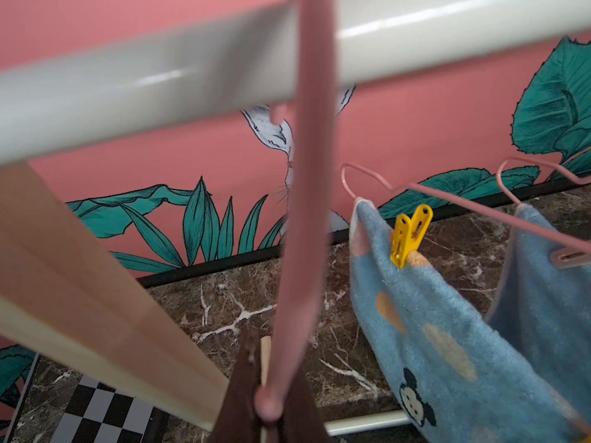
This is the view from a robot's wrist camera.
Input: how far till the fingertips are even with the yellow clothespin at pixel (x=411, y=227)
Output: The forward offset of the yellow clothespin at pixel (x=411, y=227) from the gripper's fingertips along the tool axis is 11.8 cm.
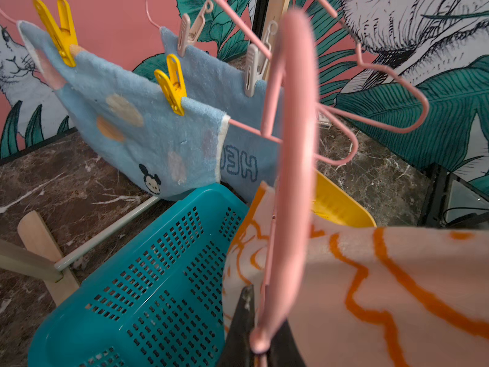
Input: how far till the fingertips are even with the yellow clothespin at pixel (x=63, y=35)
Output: The forward offset of the yellow clothespin at pixel (x=63, y=35) from the gripper's fingertips along the tool axis is 17.8 cm.
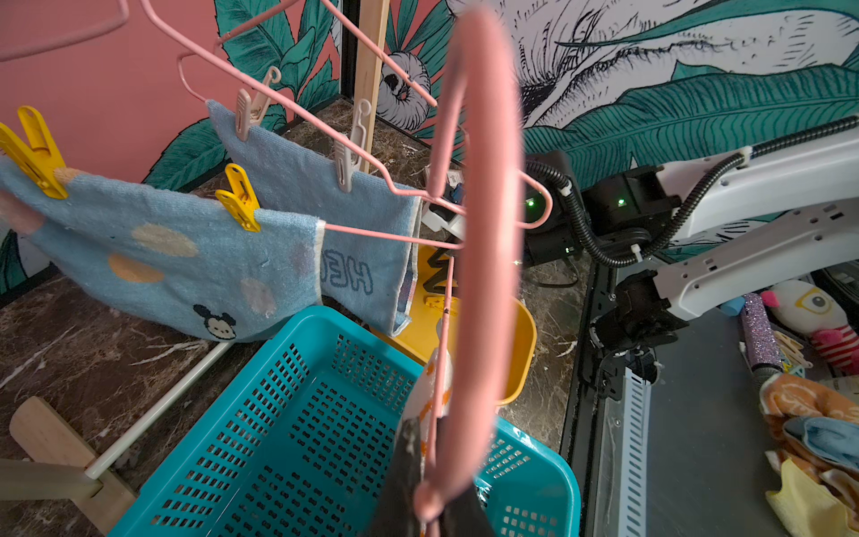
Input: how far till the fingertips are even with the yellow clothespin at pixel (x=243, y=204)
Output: The forward offset of the yellow clothespin at pixel (x=243, y=204) from the gripper's fingertips along the tool axis is 14.7 cm.
